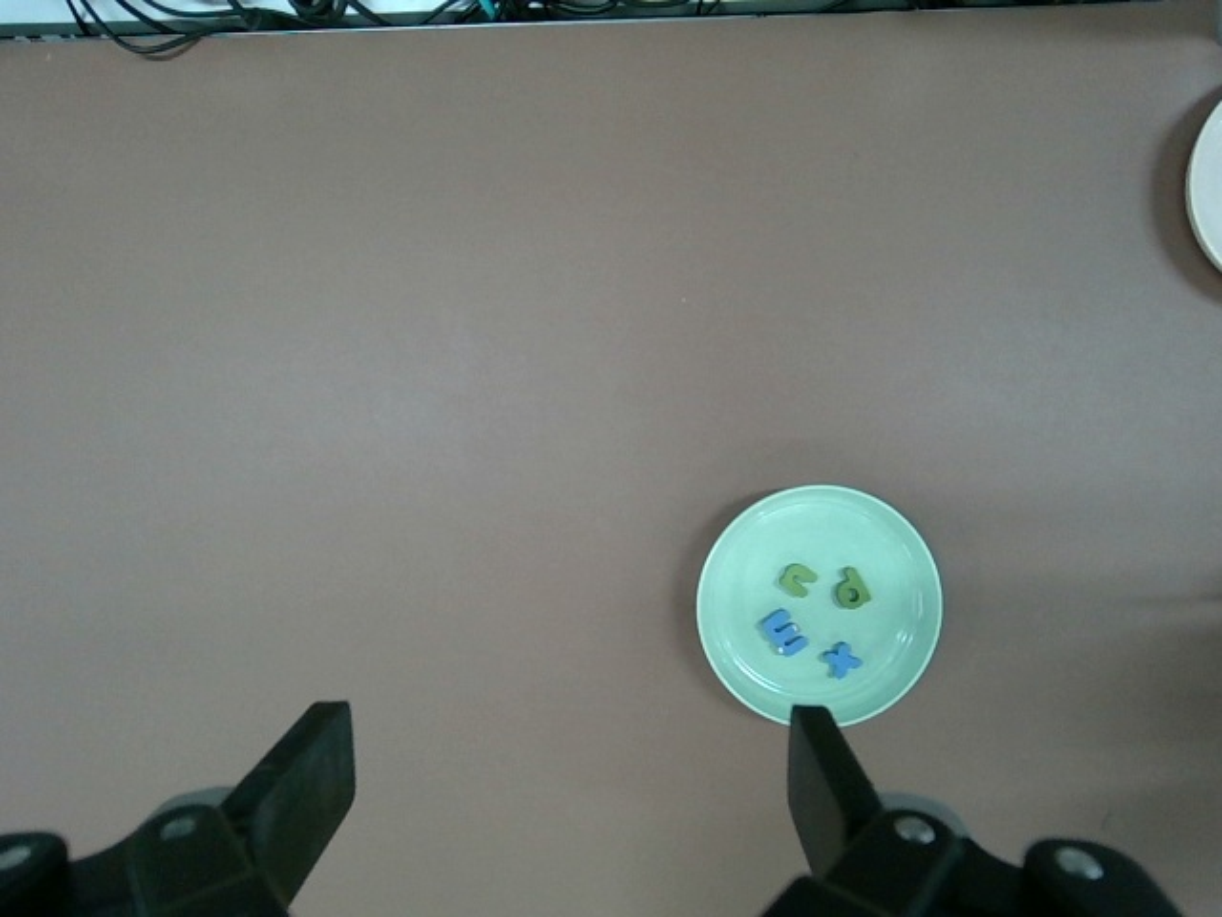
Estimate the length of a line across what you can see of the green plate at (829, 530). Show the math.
Physical size ≈ 19.7 cm
Edge pixels: (697, 605), (940, 605)
Apparent size = 940 − 697 = 243 px
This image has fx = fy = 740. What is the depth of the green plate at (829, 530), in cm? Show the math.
Depth = focal length × physical size / apparent size = 740 × 19.7 / 243 = 60.0 cm
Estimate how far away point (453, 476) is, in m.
0.629
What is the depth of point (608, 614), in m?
0.630
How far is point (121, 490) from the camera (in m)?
0.634
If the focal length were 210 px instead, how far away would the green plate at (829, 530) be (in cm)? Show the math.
Depth = focal length × physical size / apparent size = 210 × 19.7 / 243 = 17.0 cm
